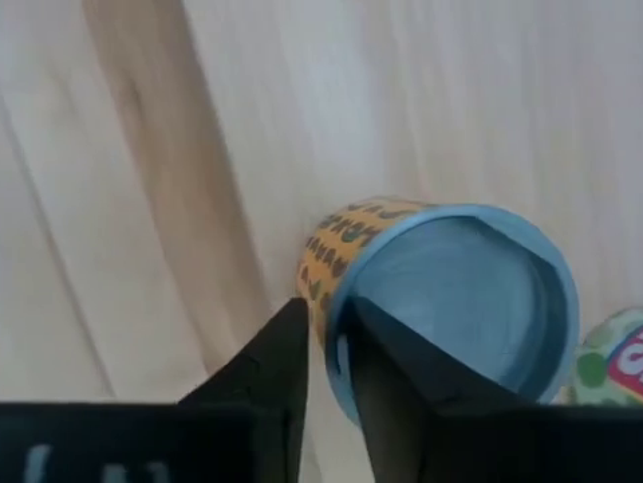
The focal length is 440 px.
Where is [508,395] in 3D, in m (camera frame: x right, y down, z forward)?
(0.027, 0.022, 0.064)

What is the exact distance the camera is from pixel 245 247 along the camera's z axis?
199 millimetres

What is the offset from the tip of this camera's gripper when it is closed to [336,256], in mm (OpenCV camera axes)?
(2, -16, 8)

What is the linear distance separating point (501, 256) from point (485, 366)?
1.20 inches

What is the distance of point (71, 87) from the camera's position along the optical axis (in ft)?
0.578

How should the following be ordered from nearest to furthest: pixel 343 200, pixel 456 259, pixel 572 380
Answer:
pixel 456 259, pixel 343 200, pixel 572 380

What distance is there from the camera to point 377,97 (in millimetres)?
155

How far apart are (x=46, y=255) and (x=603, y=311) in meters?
0.235

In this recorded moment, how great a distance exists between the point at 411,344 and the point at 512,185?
0.111 meters

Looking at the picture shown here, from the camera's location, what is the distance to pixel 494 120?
164mm

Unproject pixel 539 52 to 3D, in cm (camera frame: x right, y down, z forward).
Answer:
(7.8, -6.8, 16.4)

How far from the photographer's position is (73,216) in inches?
7.19

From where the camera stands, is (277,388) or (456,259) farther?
(456,259)

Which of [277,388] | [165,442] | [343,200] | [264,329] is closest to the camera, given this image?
[165,442]

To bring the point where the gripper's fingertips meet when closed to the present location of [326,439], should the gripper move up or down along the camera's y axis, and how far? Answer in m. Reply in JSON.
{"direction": "down", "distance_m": 0.057}

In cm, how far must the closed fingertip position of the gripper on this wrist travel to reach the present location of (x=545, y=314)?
5.8

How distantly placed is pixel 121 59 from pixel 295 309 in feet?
0.477

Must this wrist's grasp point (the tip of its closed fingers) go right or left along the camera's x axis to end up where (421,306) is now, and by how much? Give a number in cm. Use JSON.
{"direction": "right", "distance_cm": 2.4}

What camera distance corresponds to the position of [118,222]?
0.187 m

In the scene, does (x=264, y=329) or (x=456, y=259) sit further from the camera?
(x=456, y=259)

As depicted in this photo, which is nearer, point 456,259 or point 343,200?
point 456,259

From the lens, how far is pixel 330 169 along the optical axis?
0.509ft

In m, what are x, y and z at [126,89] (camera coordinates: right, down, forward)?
(-0.083, -0.065, 0.180)

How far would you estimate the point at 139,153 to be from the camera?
0.606ft

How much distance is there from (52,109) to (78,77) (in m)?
0.017

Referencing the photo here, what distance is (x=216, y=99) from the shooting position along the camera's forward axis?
0.476ft

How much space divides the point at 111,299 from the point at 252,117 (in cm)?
10.7
